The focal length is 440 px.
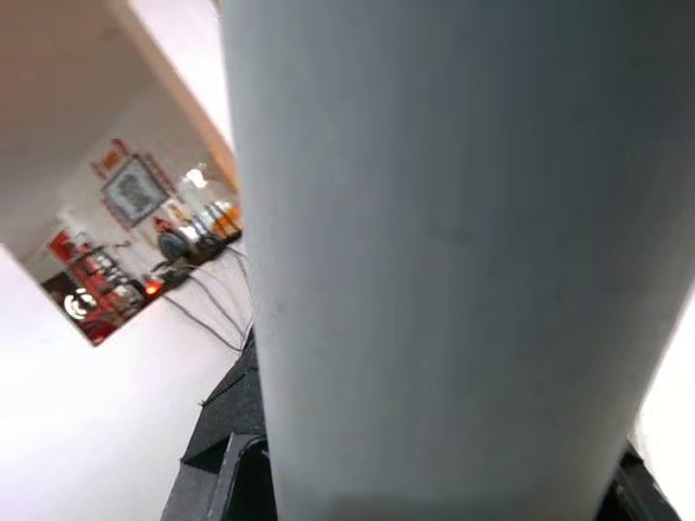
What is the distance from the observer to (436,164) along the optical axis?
42mm

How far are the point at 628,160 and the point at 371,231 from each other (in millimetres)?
26

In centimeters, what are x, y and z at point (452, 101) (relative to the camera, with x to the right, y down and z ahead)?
(1.0, -1.4, 4.1)

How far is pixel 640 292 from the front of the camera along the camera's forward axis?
0.160 feet

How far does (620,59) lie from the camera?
0.040 metres

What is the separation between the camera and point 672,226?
1.82 inches

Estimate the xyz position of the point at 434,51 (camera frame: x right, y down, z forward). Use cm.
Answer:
(0.8, -1.9, 4.0)

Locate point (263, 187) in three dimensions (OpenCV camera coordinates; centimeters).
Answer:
(-1.0, -0.8, 5.1)

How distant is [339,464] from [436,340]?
0.025 meters

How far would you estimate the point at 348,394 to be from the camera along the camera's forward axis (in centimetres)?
5.5

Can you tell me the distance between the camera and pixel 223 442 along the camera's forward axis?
0.067 metres

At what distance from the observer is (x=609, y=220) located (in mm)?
44

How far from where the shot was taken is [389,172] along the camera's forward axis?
0.142 feet

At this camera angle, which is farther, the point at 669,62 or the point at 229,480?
the point at 229,480

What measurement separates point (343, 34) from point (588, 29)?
0.072 ft

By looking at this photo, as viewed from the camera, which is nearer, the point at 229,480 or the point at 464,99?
the point at 464,99

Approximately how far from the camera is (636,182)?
44 millimetres

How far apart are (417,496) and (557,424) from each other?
0.020 meters

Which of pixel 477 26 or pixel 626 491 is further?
pixel 626 491

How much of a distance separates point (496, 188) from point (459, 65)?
12 millimetres

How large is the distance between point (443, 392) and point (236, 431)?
3.4 cm
